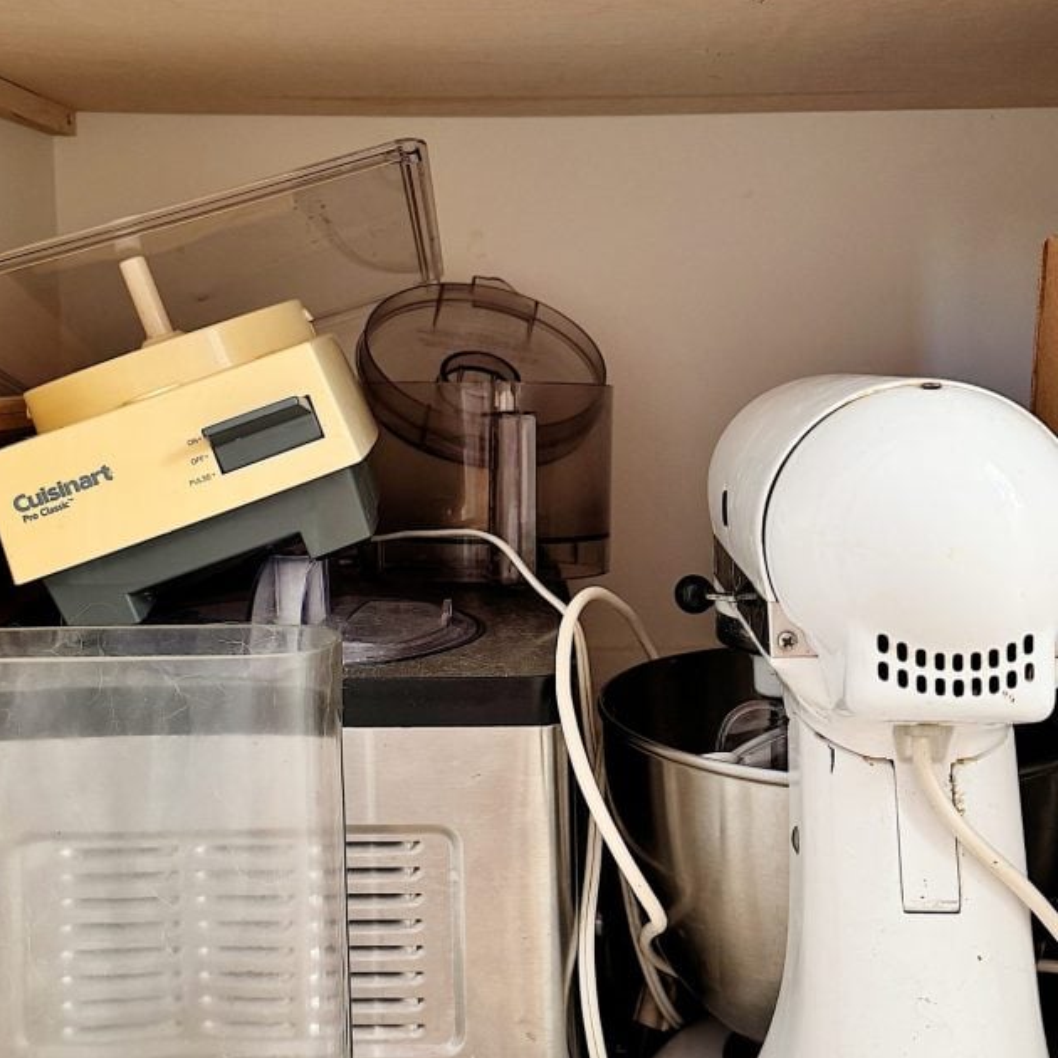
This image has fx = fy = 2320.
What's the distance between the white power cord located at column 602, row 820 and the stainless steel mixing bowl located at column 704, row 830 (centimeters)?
around 4.5 cm
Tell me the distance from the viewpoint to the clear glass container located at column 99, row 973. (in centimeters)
around 94.1 cm
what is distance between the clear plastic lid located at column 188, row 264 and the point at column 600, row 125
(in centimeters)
around 27.7 cm
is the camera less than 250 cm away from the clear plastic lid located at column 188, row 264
yes
